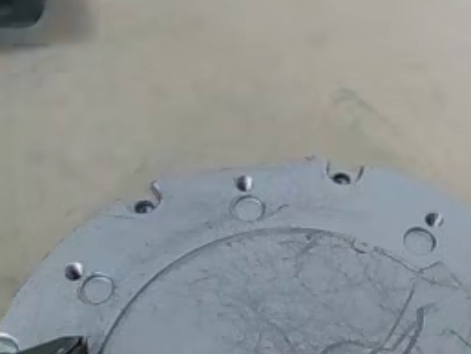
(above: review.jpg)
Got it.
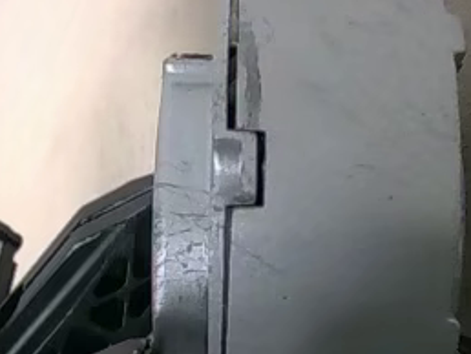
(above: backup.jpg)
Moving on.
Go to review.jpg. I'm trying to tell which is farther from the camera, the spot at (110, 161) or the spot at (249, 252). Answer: The spot at (110, 161).
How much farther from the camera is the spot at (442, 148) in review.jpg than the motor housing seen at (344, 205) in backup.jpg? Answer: 7.2cm.
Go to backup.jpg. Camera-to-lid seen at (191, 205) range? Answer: 9.3cm.
